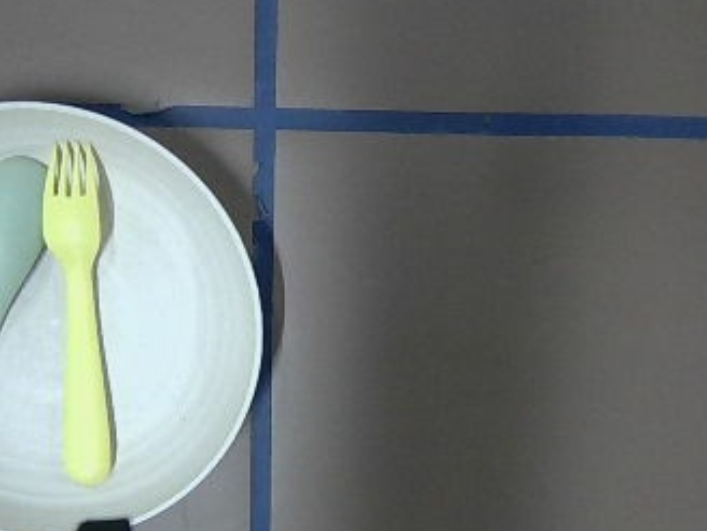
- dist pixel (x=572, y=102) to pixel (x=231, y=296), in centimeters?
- 17.7 cm.
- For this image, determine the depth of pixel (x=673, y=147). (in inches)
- 18.0 in.
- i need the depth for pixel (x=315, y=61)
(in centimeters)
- 45.2 cm.
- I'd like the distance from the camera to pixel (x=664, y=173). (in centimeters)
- 45.8 cm.
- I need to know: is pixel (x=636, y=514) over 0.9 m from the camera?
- No.
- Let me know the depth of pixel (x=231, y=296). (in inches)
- 18.2 in.
